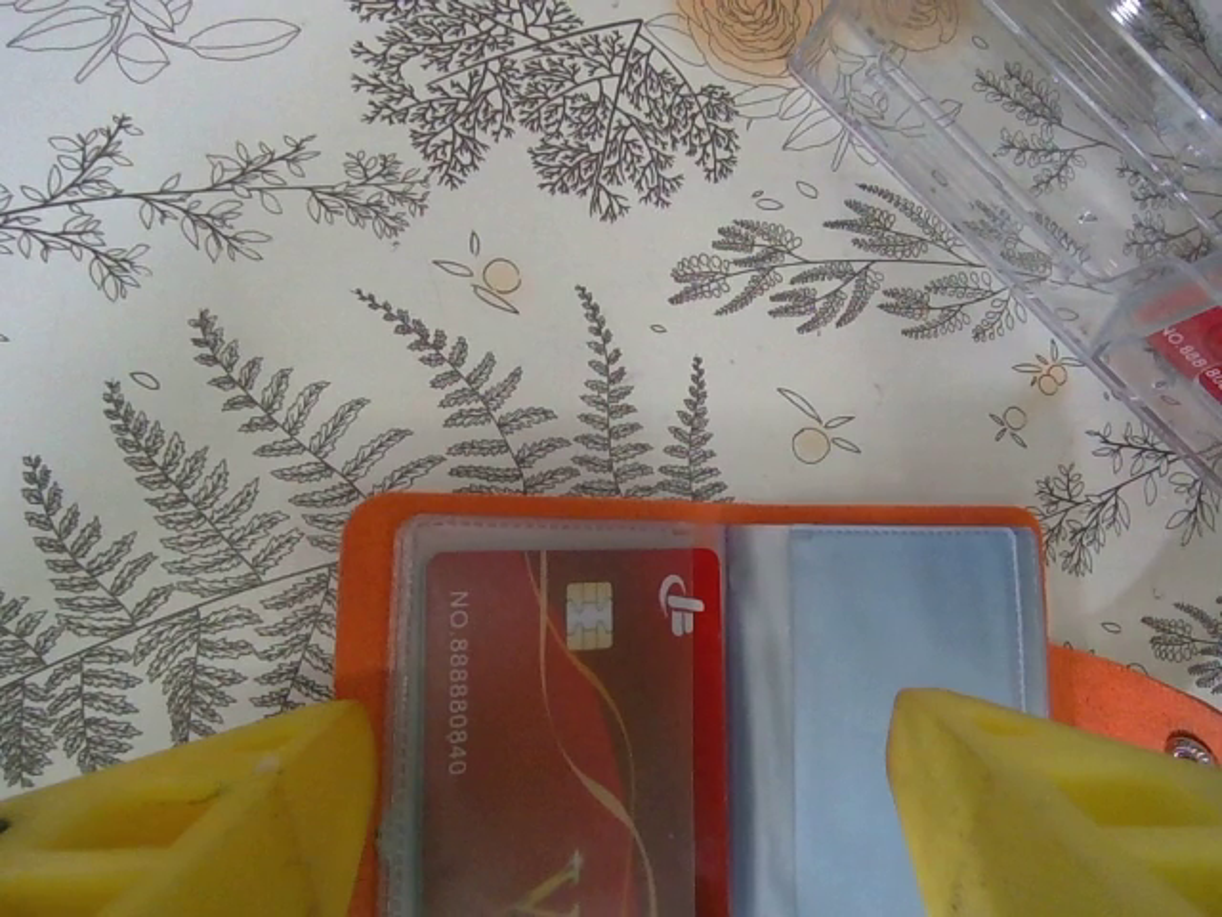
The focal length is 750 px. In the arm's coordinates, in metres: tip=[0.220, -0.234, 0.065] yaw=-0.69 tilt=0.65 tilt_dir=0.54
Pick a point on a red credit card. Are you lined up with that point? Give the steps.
Red credit card: pixel (575, 797)
Spot straight below the gripper: (589, 698)
Error right in the image ≈ -0.002 m
Error up in the image ≈ -0.016 m
Image right, in the arm's axes = (cos(yaw), sin(yaw)) = (cos(-0.69), sin(-0.69)) = (0.771, -0.637)
Image up, in the arm's axes = (-sin(yaw), cos(yaw)) = (0.637, 0.771)
Move = error right × image right + error up × image up = -0.002 × (0.771, -0.637) + (-0.016) × (0.637, 0.771) = (-0.012, -0.011) m
Goal = tip + move = (0.220, -0.234) + (-0.012, -0.011) = (0.208, -0.245) m
Distance to move = √((-0.012)² + (-0.011)²) = 0.016 m
Lined up (within 0.02 m)? 0.016 < 0.02, so yes
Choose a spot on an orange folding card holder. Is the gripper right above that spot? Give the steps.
Orange folding card holder: pixel (1104, 698)
Spot straight below the gripper: (589, 698)
Error right in the image ≈ 0.118 m
Error up in the image ≈ -0.009 m
Image right, in the arm's axes = (cos(yaw), sin(yaw)) = (cos(-0.69), sin(-0.69)) = (0.771, -0.637)
Image up, in the arm's axes = (-sin(yaw), cos(yaw)) = (0.637, 0.771)
Move = error right × image right + error up × image up = 0.118 × (0.771, -0.637) + (-0.009) × (0.637, 0.771) = (0.085, -0.082) m
Goal = tip + move = (0.220, -0.234) + (0.085, -0.082) = (0.305, -0.316) m
Distance to move = √(0.085² + (-0.082)²) = 0.118 m
Lined up (within 0.02 m)? 0.118 ≥ 0.02, so no
